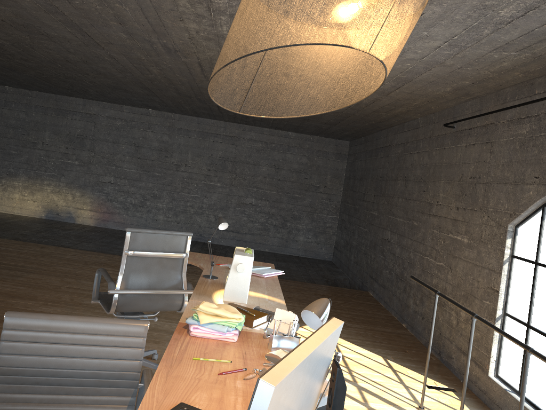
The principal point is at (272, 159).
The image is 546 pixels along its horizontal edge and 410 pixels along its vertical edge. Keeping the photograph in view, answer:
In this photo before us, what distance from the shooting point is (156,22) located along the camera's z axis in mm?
3678

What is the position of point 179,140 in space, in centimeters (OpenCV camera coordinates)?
(-199, -40, 999)

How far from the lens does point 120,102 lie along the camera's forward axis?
9.55 m

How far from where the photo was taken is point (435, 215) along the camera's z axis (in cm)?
506

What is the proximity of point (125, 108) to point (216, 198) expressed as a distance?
271 cm

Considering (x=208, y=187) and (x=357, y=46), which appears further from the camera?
(x=208, y=187)

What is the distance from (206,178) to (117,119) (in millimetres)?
2247

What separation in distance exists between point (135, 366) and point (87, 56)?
451 centimetres

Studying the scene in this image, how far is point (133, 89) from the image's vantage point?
24.6 ft

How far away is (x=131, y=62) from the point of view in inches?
210

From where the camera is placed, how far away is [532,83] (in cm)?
364

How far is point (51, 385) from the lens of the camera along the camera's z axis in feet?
5.42

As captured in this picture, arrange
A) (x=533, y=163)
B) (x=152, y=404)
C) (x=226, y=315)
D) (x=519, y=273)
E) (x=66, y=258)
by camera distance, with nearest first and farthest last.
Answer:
(x=152, y=404) < (x=226, y=315) < (x=533, y=163) < (x=66, y=258) < (x=519, y=273)

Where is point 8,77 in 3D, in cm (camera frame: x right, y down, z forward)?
(-466, -144, 829)

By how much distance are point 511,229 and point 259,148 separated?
6.81 metres

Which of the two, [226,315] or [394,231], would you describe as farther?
[394,231]

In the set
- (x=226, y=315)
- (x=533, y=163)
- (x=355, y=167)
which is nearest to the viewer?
(x=226, y=315)

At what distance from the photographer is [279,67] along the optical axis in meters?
1.24

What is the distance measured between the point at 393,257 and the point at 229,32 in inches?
225

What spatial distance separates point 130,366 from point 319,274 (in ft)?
22.5

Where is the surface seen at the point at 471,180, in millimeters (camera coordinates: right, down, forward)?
(1848, 200, 4380)

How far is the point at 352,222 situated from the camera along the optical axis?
880 centimetres

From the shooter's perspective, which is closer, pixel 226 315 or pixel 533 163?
pixel 226 315
